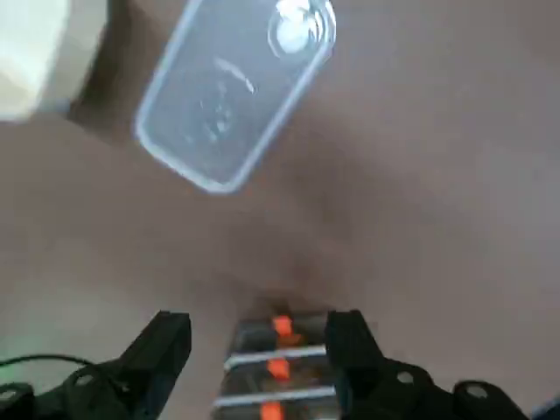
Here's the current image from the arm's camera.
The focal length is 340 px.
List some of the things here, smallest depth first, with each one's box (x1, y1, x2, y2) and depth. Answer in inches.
1. white container: [0, 0, 108, 122], 8.0 in
2. clear plastic container: [136, 0, 336, 193], 11.4 in
3. clear plastic container: [220, 355, 335, 398], 12.4 in
4. clear plastic container: [224, 313, 326, 370], 14.3 in

